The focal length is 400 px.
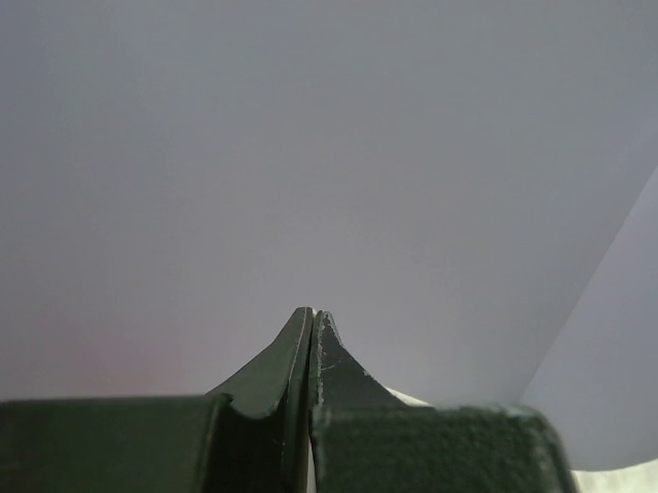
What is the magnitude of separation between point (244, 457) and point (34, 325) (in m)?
0.753

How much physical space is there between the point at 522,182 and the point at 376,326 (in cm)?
39.4

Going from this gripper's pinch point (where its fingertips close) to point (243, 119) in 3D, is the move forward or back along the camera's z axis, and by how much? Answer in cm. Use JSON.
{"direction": "forward", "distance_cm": 41.7}

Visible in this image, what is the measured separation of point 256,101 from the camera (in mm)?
557

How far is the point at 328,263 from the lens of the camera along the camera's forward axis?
2.369 ft

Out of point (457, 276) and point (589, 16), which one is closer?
point (589, 16)

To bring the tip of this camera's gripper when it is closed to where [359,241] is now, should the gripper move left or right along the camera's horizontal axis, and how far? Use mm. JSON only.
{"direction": "right", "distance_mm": 50}

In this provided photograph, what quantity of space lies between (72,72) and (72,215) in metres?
0.195

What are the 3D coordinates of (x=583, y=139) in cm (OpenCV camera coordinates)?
(44.5, -19.9, 71.2)

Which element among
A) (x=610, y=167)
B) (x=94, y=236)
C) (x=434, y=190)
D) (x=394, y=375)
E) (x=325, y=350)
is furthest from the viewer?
(x=394, y=375)

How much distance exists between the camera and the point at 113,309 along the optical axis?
25.68 inches

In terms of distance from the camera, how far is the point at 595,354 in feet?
2.995

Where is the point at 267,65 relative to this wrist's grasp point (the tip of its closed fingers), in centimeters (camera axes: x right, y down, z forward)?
(-8.3, -27.3, 38.9)

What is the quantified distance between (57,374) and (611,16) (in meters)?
1.070

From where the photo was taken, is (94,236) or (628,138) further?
(628,138)

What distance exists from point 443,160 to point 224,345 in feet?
1.687

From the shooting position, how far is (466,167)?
0.692 metres

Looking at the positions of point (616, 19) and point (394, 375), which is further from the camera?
point (394, 375)

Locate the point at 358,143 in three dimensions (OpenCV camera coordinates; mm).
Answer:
(35, -166, 624)

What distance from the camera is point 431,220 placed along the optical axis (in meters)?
0.731

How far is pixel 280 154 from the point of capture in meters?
0.603

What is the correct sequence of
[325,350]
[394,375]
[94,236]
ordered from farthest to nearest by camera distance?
[394,375], [94,236], [325,350]

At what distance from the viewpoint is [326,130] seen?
60.1 centimetres

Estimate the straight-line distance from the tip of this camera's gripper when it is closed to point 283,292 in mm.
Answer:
585

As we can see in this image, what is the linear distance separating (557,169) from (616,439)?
0.597 m

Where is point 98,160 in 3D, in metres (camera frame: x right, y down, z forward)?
(-0.326, -0.122, 0.544)

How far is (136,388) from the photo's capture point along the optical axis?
734 millimetres
